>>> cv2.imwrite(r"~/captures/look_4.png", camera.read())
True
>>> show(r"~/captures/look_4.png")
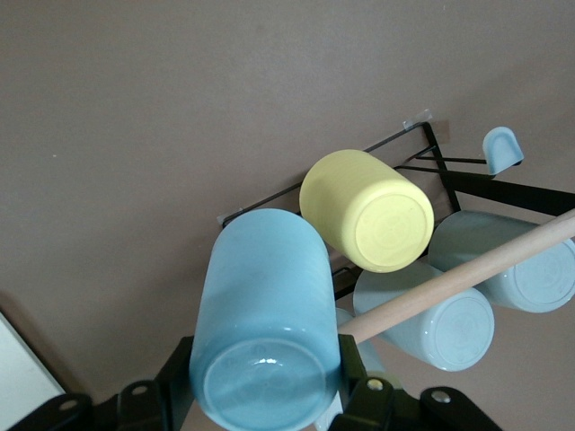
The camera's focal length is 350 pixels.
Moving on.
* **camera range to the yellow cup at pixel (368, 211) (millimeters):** 197
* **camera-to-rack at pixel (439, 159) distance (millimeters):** 356
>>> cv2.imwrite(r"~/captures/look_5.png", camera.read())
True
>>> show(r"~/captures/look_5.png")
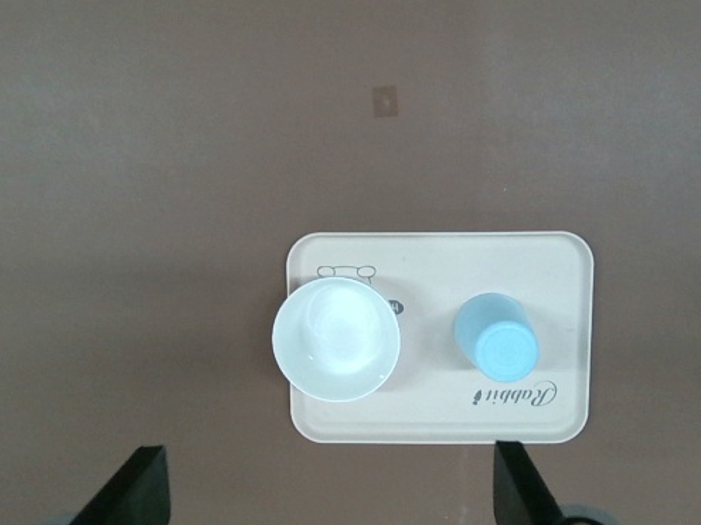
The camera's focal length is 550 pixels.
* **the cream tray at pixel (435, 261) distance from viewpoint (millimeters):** 554
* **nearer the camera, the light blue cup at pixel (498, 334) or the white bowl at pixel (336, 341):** light blue cup
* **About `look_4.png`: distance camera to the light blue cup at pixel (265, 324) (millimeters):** 122
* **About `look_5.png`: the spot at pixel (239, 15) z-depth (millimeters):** 534
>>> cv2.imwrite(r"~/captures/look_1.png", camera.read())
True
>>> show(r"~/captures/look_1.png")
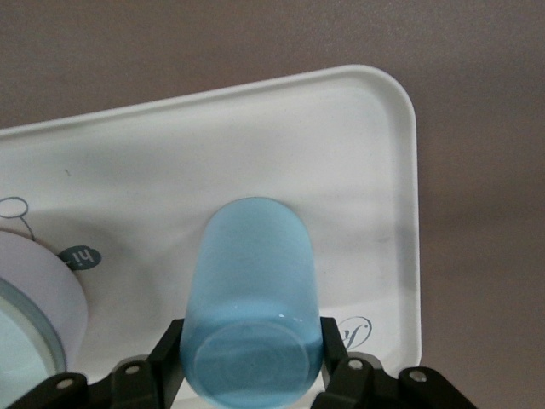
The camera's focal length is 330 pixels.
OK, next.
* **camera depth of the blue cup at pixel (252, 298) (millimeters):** 122
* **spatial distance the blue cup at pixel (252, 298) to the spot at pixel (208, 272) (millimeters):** 31
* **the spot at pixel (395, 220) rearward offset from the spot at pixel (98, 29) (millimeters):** 41
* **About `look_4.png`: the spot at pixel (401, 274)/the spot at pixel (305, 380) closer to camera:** spot at pixel (305, 380)
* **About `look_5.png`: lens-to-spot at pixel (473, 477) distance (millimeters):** 583
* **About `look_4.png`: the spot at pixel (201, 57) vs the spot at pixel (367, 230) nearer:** spot at pixel (367, 230)
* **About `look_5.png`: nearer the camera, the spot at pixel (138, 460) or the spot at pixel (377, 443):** spot at pixel (138, 460)
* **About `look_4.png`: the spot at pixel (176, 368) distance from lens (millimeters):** 130
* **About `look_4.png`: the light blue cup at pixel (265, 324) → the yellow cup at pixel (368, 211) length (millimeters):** 101
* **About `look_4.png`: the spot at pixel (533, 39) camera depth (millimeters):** 351
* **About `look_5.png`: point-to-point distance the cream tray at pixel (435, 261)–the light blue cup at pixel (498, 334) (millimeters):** 112
